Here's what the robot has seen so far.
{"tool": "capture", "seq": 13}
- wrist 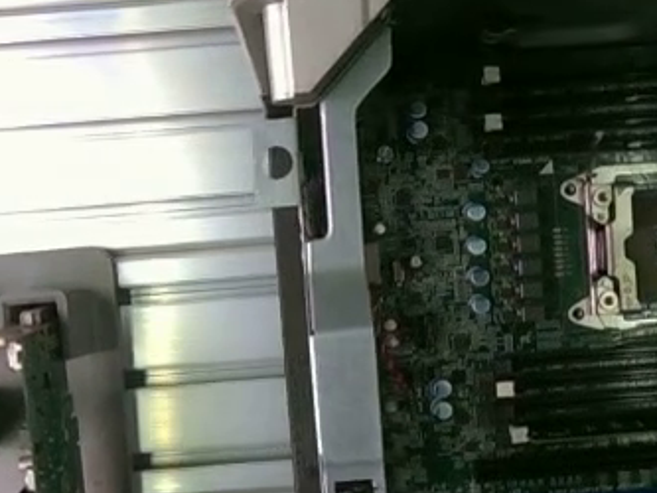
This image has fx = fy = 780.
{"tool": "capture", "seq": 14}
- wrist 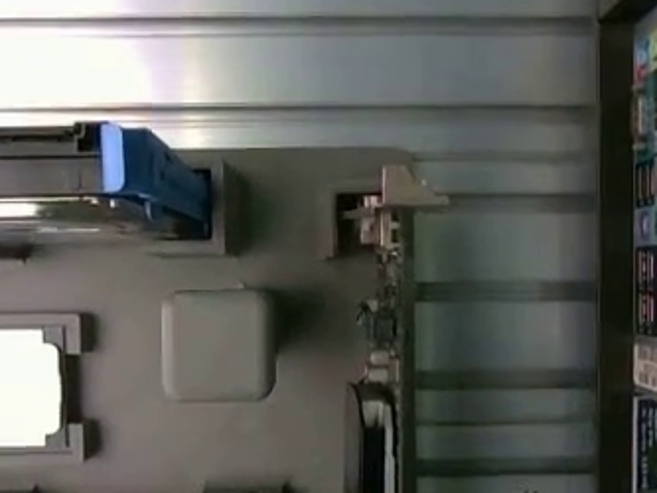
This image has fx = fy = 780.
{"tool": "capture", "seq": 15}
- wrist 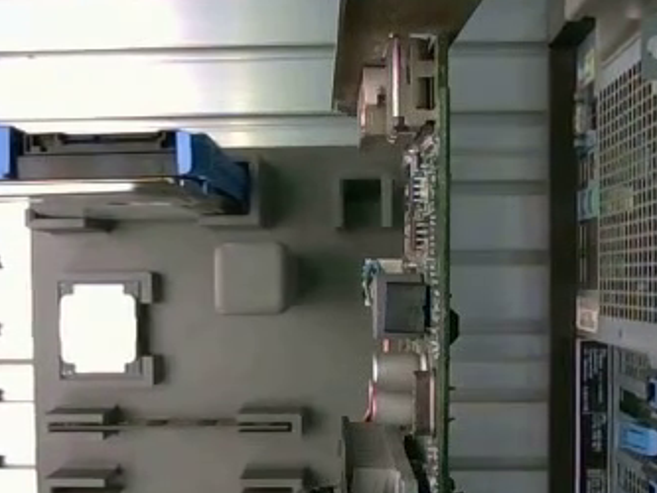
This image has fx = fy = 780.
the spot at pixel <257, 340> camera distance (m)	0.45
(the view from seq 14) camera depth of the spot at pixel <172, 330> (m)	0.20
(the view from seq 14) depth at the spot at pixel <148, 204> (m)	0.22
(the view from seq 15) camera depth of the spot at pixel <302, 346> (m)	0.45
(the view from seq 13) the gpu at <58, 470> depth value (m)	0.31
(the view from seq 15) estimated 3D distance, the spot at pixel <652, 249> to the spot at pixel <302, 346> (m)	0.20
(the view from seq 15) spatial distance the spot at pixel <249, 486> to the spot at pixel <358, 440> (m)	0.30
